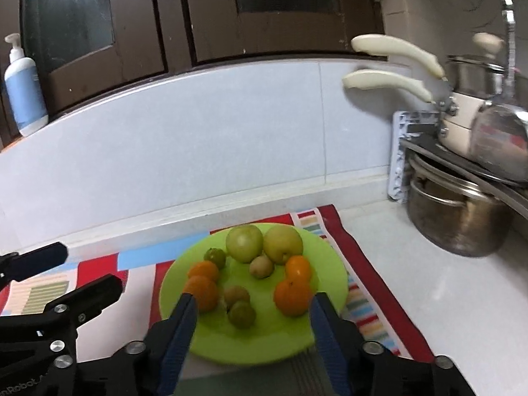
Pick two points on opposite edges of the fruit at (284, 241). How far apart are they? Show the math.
Actual size ≈ 4.7 cm
Edge pixels: (265, 253), (298, 234)
Size in pixels = √((298 − 265)² + (253 − 234)²) = 38 px
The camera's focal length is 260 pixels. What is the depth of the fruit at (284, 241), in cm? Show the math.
Depth = focal length × actual size / size in pixels = 260 × 4.7 / 38 = 32.2 cm
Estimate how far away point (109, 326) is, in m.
0.274
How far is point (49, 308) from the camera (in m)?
0.094
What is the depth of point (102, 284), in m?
0.126
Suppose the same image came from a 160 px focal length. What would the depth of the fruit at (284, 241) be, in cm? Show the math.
Depth = focal length × actual size / size in pixels = 160 × 4.7 / 38 = 19.8 cm
